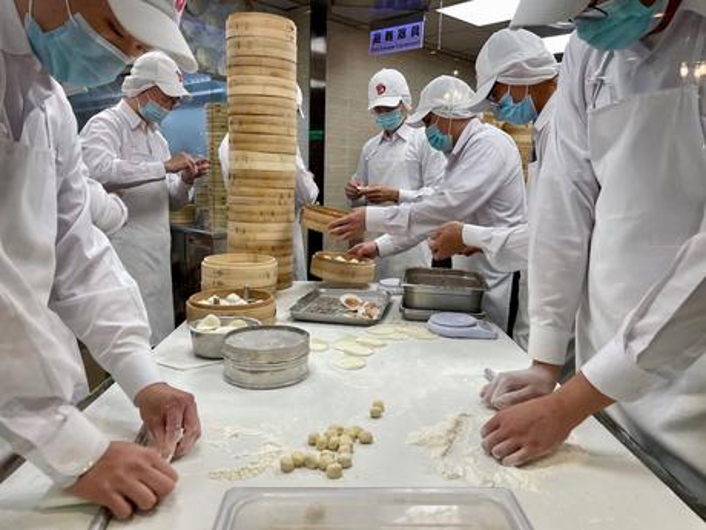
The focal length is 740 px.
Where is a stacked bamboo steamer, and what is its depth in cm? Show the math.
Pixel: (263, 139)
Opposite edges: (260, 13), (278, 286)
Size in the image = √((278 - 260)² + (286 - 13)²) = 274 px
Real size ≈ 91.5 cm
Distance = focal length × real size / size in the image = 740 × 91.5 / 274 = 247.1 cm
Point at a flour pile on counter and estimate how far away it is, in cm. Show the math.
Pixel: (473, 458)
Opposite edges: (407, 437), (580, 463)
Size in the image = √((580 - 407)² + (463 - 437)²) = 175 px
Real size ≈ 35.0 cm
Distance = focal length × real size / size in the image = 740 × 35.0 / 175 = 148.0 cm
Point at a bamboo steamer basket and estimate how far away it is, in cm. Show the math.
Pixel: (250, 311)
Opposite edges: (186, 304), (275, 306)
Size in the image = √((275 - 186)² + (306 - 304)²) = 89 px
Real size ≈ 24.5 cm
Distance = focal length × real size / size in the image = 740 × 24.5 / 89 = 203.7 cm
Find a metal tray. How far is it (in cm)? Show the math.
Pixel: (335, 309)
Opposite edges: (290, 309), (389, 304)
Size in the image = √((389 - 290)² + (309 - 304)²) = 99 px
Real size ≈ 30.6 cm
Distance = focal length × real size / size in the image = 740 × 30.6 / 99 = 228.7 cm
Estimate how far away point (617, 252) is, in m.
1.541
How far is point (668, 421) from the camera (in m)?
1.465
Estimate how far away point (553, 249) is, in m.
1.697
